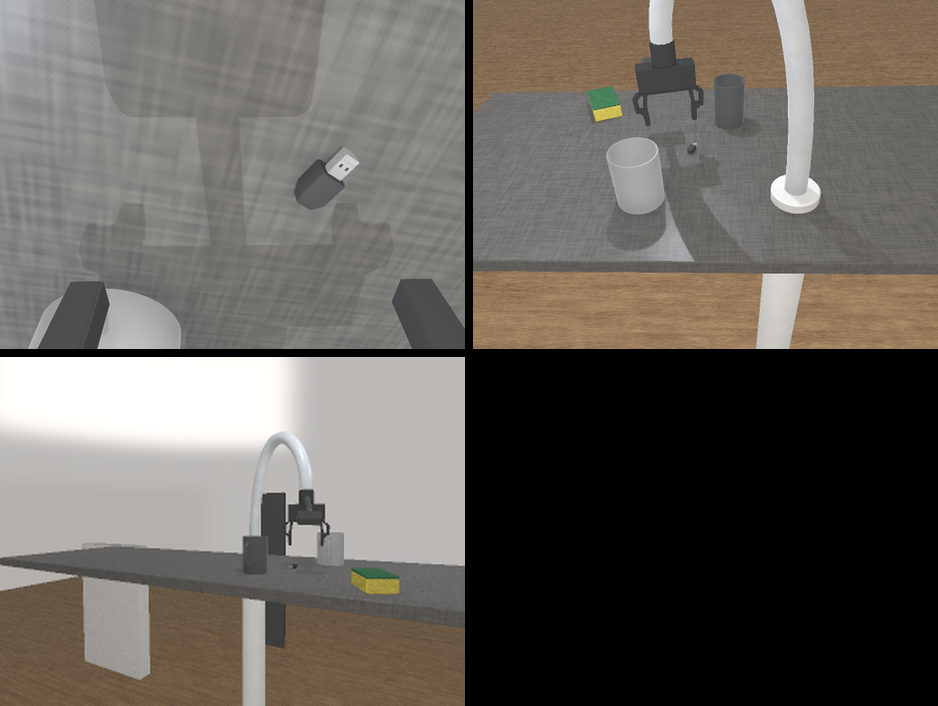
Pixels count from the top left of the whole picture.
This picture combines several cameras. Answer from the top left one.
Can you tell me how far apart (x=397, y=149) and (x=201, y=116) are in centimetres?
9.1

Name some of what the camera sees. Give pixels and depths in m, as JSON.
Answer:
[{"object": "plug", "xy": [324, 179], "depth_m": 0.168}]

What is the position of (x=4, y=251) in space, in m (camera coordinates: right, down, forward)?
(-0.123, 0.042, 0.205)

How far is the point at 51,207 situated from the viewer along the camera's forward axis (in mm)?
189

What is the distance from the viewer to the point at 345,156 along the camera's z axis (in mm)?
165

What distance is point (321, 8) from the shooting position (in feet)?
0.458

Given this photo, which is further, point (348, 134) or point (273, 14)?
point (348, 134)

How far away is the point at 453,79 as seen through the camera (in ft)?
0.516

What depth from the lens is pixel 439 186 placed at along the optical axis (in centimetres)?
18.9

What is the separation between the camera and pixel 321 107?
16.3 centimetres

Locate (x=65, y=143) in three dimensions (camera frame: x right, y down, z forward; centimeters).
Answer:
(-7.3, -1.4, 16.8)

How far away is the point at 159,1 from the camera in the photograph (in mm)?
136

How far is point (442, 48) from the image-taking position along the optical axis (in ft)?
0.491

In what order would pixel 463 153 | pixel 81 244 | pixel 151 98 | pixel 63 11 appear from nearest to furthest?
pixel 63 11 → pixel 151 98 → pixel 463 153 → pixel 81 244

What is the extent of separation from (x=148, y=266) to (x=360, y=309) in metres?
0.137

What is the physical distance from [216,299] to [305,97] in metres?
0.138

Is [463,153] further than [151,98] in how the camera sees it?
Yes

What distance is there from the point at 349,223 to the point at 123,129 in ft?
0.406
